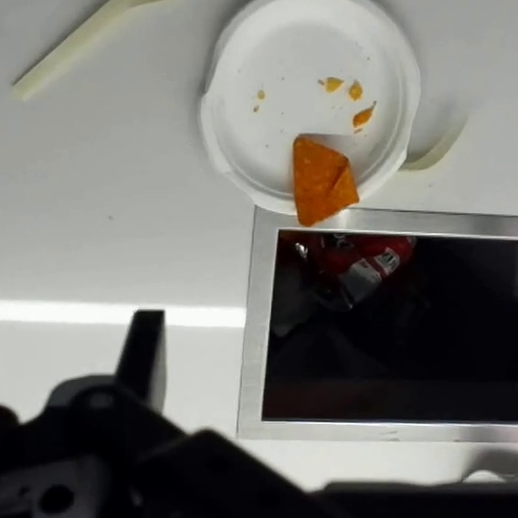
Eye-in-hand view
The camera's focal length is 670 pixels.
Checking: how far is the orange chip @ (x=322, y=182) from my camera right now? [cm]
About 45.7 centimetres from the camera.
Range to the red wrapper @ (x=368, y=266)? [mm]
It's 736 millimetres away.
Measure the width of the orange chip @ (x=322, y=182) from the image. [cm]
I'd estimate 4.1 centimetres.
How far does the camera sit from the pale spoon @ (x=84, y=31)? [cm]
The pale spoon @ (x=84, y=31) sits about 42.7 centimetres away.
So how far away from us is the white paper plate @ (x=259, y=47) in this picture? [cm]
Somewhere near 44.2 centimetres.
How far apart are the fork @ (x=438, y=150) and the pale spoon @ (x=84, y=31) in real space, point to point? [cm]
It's about 25.1 centimetres.
